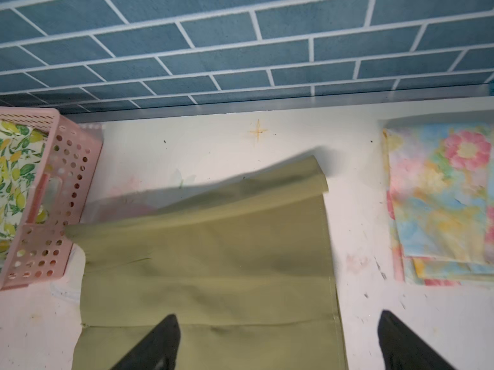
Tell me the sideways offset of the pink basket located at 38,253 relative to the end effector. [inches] 13.9 left
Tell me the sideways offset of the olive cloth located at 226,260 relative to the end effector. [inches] 2.7 left
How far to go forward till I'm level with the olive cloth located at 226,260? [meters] 0.185
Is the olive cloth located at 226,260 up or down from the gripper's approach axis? down
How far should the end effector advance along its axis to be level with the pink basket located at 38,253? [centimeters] 19.8
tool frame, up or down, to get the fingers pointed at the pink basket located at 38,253 down
